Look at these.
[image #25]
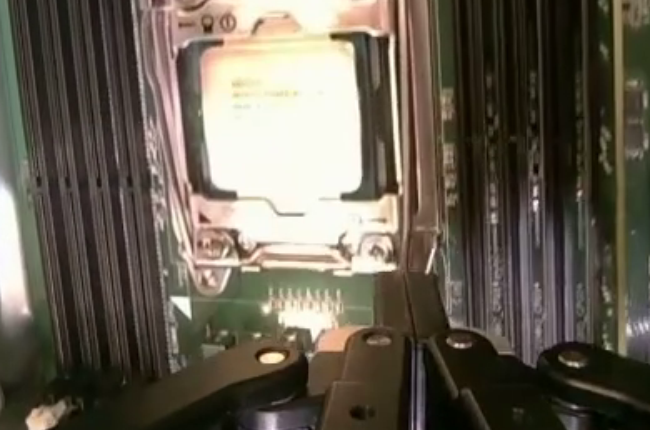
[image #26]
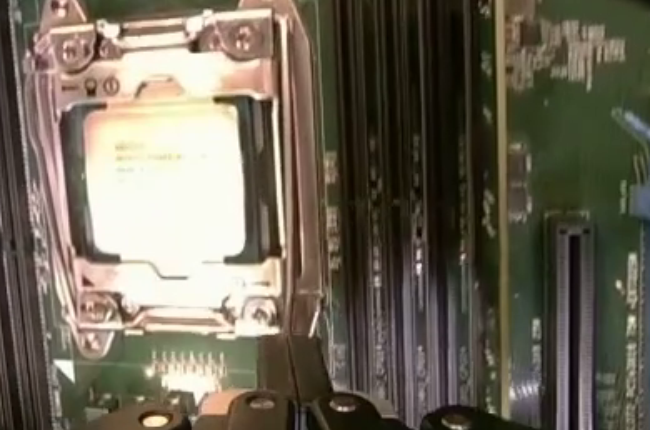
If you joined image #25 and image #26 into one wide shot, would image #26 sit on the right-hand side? yes
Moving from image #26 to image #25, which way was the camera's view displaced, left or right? left
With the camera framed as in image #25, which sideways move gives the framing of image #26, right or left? right
